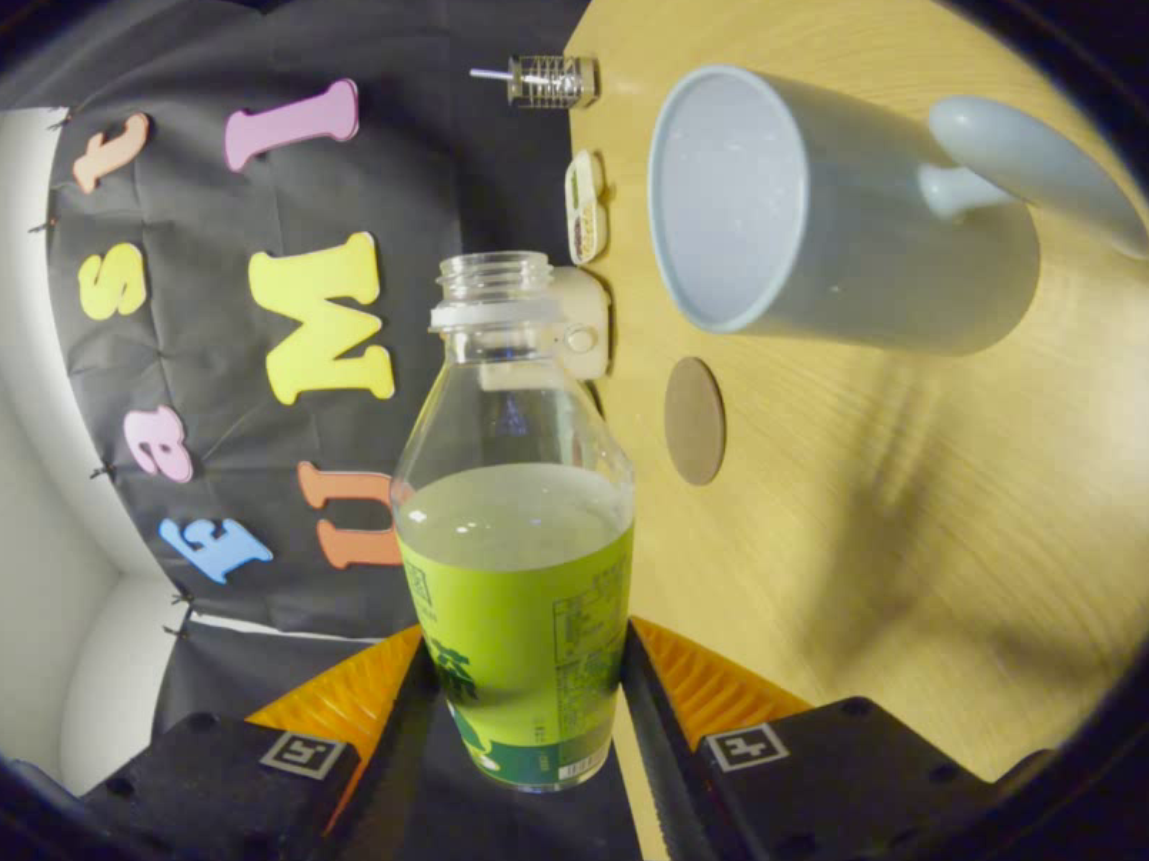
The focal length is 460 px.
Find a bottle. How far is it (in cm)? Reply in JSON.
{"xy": [514, 470], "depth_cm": 9.5}
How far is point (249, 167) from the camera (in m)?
0.597
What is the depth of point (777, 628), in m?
0.204
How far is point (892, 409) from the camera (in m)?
0.131
